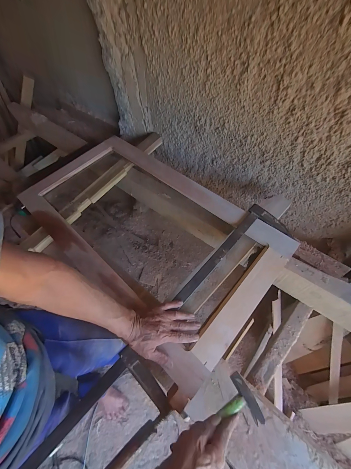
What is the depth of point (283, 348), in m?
0.57
